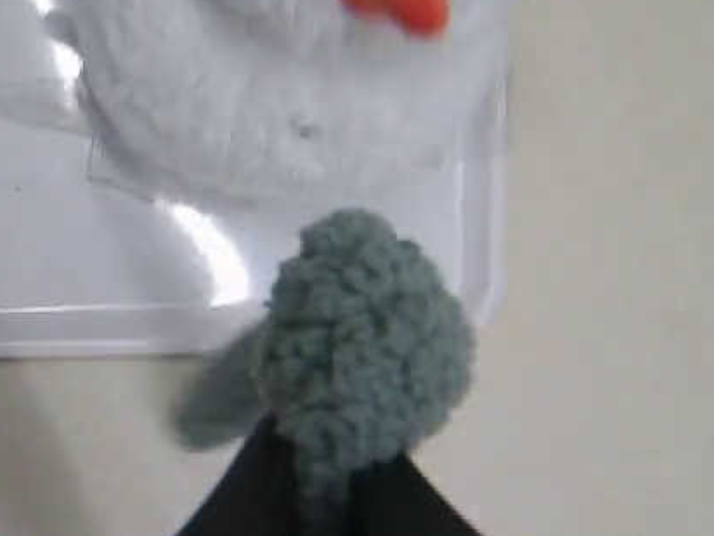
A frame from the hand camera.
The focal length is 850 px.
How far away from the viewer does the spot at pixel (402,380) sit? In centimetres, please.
The spot at pixel (402,380) sits about 11.4 centimetres away.
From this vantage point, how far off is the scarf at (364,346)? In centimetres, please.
Its depth is about 11.2 centimetres.
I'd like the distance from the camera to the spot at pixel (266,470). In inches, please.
It's about 3.8 inches away.
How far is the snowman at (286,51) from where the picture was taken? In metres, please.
The snowman at (286,51) sits about 0.296 metres away.
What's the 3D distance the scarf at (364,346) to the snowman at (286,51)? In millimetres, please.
Approximately 205 millimetres.
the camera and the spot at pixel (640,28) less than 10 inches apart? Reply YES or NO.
NO
